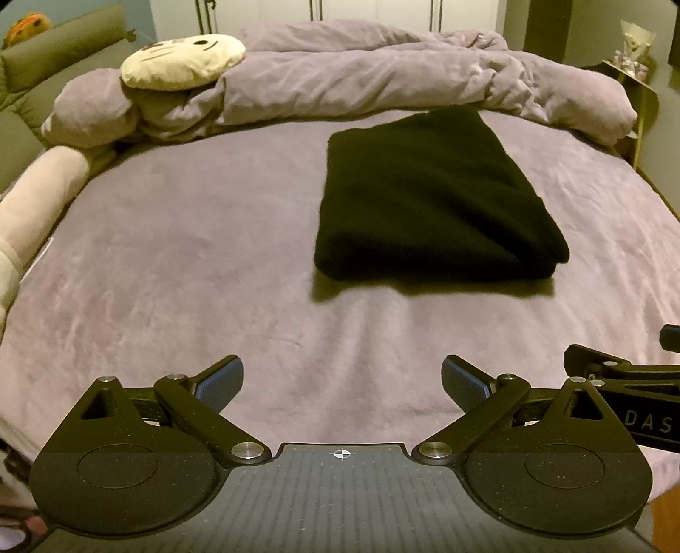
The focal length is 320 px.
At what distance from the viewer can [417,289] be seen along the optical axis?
0.33 meters

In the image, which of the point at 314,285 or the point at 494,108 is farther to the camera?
the point at 494,108

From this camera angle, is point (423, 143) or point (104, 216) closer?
point (423, 143)

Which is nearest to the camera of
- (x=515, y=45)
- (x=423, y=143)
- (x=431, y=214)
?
(x=431, y=214)

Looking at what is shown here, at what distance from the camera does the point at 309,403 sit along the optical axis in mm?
264

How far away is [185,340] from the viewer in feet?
1.00

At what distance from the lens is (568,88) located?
0.54m

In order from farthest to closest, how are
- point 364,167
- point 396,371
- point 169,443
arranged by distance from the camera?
point 364,167 → point 396,371 → point 169,443

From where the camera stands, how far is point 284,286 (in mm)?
349

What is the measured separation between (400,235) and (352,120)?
45.7 centimetres

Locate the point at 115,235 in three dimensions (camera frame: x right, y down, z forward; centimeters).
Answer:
(-36.7, -7.6, 42.2)

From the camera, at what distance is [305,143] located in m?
0.57

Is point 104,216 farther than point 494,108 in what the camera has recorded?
No

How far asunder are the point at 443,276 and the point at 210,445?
1.034 feet

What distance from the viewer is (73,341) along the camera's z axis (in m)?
0.30

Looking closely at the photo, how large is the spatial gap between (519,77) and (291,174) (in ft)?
2.17

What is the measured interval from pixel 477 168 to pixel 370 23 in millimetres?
792

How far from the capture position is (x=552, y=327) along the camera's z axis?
0.29 meters

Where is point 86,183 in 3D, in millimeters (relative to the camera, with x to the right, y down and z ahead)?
(-610, -235, 556)

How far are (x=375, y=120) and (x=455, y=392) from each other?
25.37 inches

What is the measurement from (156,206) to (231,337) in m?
0.32

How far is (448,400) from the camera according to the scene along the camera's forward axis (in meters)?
0.26

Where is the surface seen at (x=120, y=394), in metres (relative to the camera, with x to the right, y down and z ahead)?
(-0.064, 0.033, 0.073)
